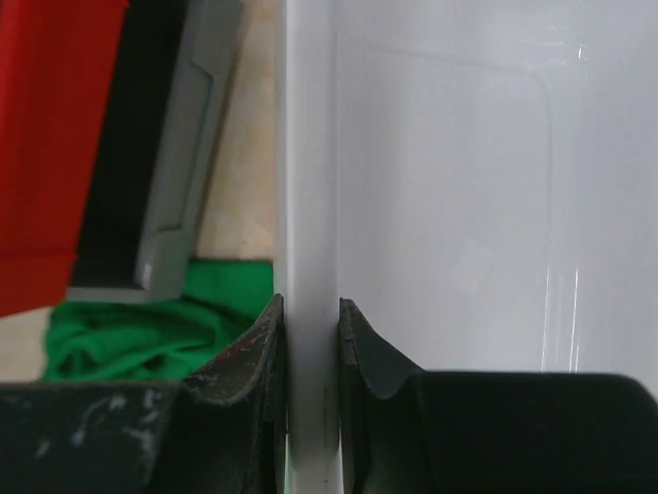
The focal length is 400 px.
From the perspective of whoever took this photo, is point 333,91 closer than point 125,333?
Yes

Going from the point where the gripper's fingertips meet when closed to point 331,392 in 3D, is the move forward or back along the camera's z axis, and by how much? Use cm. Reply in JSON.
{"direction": "back", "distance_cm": 3.4}

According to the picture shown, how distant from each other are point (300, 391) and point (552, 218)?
0.24m

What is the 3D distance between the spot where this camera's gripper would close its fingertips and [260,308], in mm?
291

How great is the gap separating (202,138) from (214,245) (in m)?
0.12

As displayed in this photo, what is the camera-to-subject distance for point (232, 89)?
428mm

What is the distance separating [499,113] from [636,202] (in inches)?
4.72

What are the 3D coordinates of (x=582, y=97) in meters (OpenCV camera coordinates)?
(0.167, -0.101, 0.262)

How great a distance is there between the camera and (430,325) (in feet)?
0.84

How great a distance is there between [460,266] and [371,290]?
0.212 feet

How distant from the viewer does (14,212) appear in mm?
235

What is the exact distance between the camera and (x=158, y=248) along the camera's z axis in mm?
378

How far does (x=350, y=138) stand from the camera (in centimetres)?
24.7

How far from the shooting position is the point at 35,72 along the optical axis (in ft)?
0.73

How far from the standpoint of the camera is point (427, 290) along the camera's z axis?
259mm

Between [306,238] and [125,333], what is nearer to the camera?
[306,238]

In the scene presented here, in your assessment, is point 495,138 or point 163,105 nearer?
point 495,138

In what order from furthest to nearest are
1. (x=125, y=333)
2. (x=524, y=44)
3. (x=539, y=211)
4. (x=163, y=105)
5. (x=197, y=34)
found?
1. (x=125, y=333)
2. (x=163, y=105)
3. (x=197, y=34)
4. (x=539, y=211)
5. (x=524, y=44)

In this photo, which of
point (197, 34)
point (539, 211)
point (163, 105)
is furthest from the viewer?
point (163, 105)

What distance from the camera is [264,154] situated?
0.42 metres

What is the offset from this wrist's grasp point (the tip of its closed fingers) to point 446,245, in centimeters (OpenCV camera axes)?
(8.1, -2.3, 11.6)

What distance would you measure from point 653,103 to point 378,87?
186mm

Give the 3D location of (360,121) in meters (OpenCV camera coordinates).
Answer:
(0.019, -0.079, 0.247)

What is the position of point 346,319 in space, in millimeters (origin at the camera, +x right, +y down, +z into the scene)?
(5, 20, 115)

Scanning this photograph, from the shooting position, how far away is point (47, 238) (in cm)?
26.2

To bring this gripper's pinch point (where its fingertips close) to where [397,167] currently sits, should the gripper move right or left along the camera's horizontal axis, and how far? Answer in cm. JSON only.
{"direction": "right", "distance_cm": 4.7}

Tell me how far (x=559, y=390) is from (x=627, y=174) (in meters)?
0.31
